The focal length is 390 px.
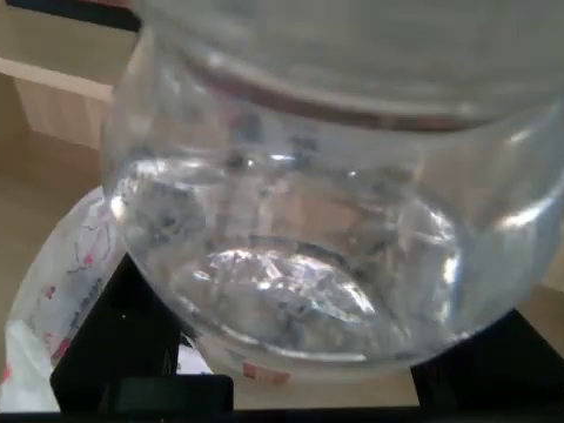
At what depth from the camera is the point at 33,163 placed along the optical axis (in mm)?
760

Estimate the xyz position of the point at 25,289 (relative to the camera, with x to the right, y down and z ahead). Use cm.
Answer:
(-31.6, 9.6, 44.2)

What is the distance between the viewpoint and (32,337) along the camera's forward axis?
0.356 m

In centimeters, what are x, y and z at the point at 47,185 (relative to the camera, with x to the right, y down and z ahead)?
(-46.8, -5.3, 72.1)

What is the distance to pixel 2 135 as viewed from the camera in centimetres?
75.1

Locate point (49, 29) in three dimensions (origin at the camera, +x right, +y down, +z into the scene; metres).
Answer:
(-0.422, -0.331, 0.654)

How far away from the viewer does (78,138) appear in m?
0.802

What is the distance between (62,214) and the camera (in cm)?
67.1

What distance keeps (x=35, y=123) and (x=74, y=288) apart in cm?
52.2

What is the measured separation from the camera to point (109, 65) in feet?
1.795

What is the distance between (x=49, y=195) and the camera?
2.302ft

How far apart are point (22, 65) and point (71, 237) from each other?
262mm

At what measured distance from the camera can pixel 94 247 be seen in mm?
541

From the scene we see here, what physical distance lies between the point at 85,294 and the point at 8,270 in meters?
0.189

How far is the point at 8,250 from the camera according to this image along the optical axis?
60.1 cm
